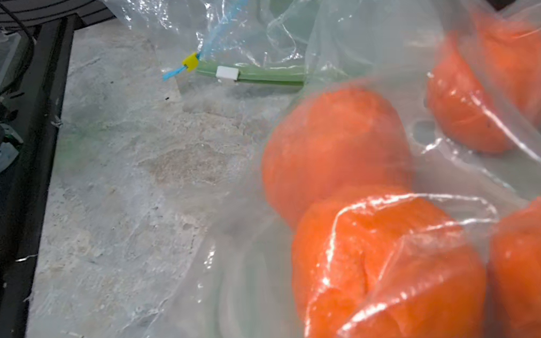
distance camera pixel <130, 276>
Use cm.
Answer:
That's 19.5 centimetres.
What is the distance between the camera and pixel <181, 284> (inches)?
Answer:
Estimated at 7.1 inches.
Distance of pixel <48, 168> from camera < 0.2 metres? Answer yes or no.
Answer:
no
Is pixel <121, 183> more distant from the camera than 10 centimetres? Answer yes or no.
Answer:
yes
